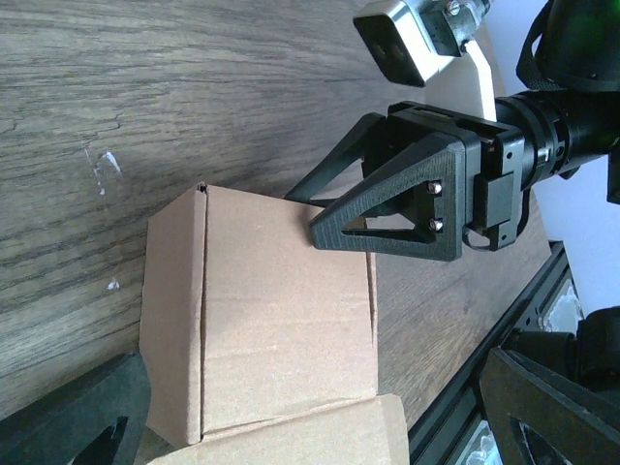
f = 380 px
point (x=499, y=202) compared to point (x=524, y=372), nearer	point (x=524, y=372)
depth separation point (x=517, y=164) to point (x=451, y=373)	197 millimeters
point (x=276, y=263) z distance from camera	179 millimeters
